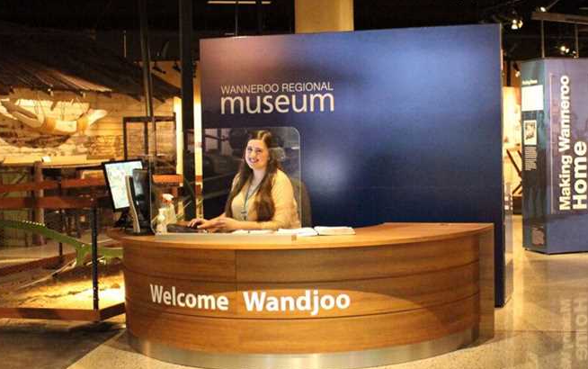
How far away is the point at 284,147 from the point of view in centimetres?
603

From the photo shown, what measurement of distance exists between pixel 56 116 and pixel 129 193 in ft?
32.0

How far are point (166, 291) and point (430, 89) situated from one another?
2.73 m

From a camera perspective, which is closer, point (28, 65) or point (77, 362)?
point (77, 362)

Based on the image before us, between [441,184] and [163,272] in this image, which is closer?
[163,272]

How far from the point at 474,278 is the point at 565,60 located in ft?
16.5

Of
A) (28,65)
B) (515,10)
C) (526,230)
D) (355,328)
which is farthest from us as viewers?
(515,10)

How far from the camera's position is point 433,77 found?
7.30 meters

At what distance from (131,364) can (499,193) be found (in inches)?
121

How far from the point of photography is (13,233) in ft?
43.4

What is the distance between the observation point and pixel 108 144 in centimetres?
1754

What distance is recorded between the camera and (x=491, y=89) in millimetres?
7184

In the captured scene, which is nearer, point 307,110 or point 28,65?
point 307,110

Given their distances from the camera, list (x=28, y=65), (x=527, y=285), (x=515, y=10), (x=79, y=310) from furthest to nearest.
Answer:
(x=515, y=10) → (x=28, y=65) → (x=527, y=285) → (x=79, y=310)

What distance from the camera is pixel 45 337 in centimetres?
689

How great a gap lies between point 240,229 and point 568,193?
19.3ft

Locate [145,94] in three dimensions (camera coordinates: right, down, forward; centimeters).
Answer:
(-257, -155, 1596)

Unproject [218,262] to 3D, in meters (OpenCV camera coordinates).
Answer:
(-0.47, 0.48, 5.73)

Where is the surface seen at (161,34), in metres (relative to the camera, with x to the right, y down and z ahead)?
(-2.62, -2.96, 18.27)

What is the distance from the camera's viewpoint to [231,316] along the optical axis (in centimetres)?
573

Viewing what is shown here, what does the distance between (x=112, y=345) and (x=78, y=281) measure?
2487 mm

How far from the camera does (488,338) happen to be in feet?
21.4

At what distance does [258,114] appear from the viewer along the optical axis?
761cm
